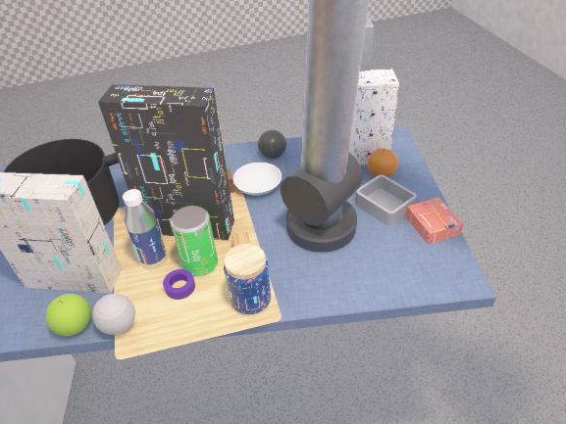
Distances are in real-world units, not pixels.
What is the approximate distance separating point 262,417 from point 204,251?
3.201 feet

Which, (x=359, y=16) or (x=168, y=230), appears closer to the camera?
(x=359, y=16)

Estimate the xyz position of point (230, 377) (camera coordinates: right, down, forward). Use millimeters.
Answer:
(-187, 585, 1728)

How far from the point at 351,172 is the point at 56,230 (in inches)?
19.79

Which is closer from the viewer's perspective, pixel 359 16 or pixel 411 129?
pixel 359 16

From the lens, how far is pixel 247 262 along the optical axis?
77.6 cm

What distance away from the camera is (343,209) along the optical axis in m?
0.97

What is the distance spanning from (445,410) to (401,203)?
93.8 cm

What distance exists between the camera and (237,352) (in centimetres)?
180.2

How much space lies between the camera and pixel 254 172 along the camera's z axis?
110.4 centimetres

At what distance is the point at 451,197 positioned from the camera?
2.37 m

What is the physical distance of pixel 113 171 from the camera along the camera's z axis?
1.15 meters

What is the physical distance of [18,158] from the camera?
1008mm

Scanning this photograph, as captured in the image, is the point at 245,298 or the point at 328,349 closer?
the point at 245,298

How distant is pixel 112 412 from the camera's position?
5.420ft

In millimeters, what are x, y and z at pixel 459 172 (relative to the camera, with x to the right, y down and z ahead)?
(893, -198, 2502)

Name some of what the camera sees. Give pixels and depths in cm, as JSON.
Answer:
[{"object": "bowl", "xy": [257, 178], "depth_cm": 109.7}, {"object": "can", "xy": [194, 240], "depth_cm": 83.4}, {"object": "ball", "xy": [114, 313], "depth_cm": 77.6}]

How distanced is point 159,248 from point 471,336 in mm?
1350
